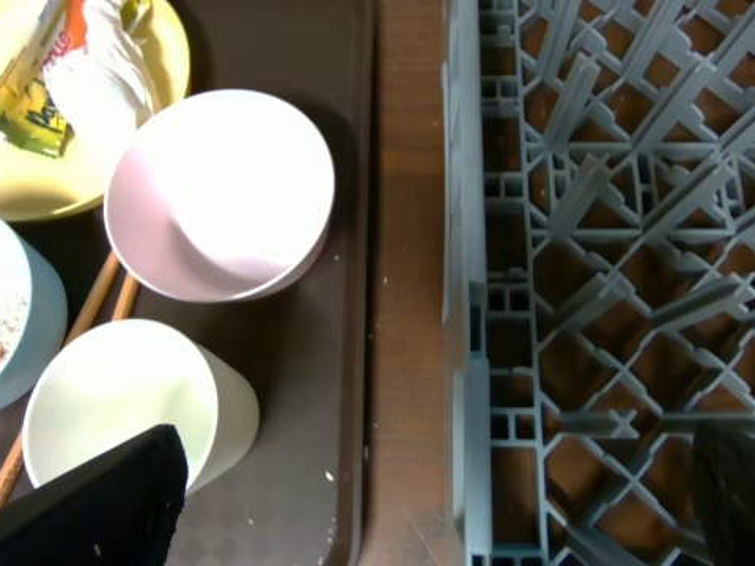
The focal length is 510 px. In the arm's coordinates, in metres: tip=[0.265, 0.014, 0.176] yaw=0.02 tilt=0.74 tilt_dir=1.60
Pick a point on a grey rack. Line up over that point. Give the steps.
Grey rack: pixel (683, 236)
Where the gripper would land: (432, 454)
Error right in the picture ≈ 0.141 m
Error up in the picture ≈ 0.115 m
Picture right, in the arm's axes = (cos(yaw), sin(yaw)) = (cos(0.02), sin(0.02)) = (1.000, 0.020)
Picture up, in the arm's axes = (-sin(yaw), cos(yaw)) = (-0.020, 1.000)
Move = error right × picture right + error up × picture up = 0.141 × (1.000, 0.020) + 0.115 × (-0.020, 1.000) = (0.139, 0.118) m
Goal = tip + move = (0.265, 0.014) + (0.139, 0.118) = (0.404, 0.132) m
Distance to move = √(0.139² + 0.118²) = 0.182 m
Lined up already (within 0.02 m)? 0.182 ≥ 0.02, so no
